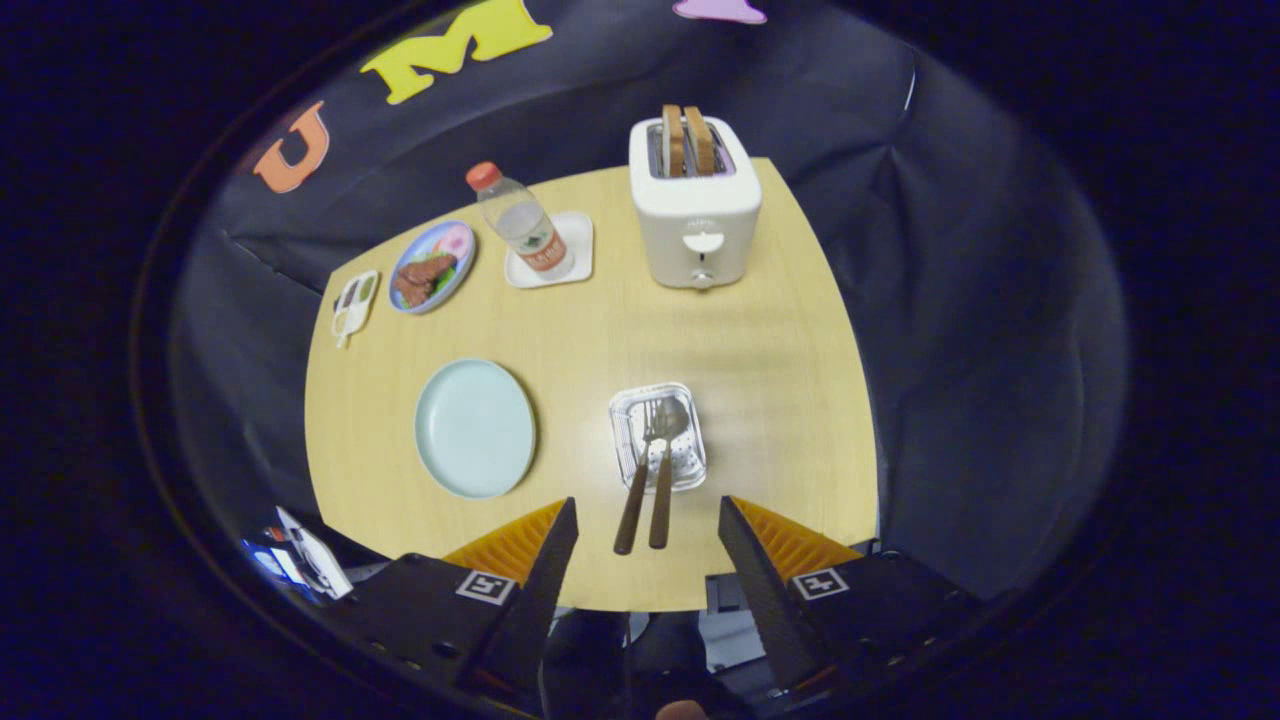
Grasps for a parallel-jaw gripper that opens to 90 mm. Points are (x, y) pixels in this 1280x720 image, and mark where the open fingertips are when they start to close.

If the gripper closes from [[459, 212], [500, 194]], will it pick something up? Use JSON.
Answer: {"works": false, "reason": "slips"}

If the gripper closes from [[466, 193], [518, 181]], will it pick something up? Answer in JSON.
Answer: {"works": true}

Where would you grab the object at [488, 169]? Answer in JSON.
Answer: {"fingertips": [[462, 206], [521, 169]]}

